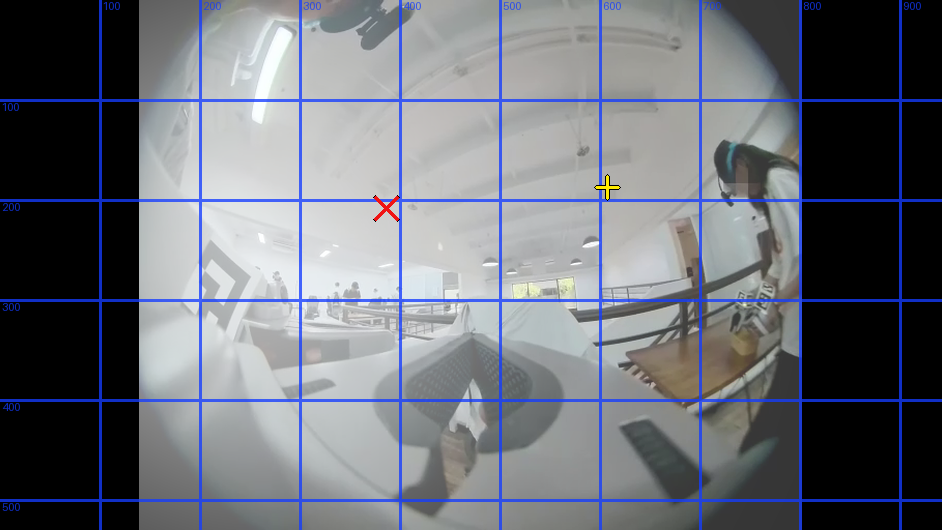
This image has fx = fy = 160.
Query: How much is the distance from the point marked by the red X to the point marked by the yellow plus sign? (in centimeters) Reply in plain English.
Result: distance from the point marked by the red X to the point marked by the yellow plus sign is roughly 624 cm
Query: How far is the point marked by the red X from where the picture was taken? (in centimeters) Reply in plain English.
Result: The distance from the camera to the point marked by the red X is 376 cm.
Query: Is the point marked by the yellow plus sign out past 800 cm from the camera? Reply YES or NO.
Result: NO
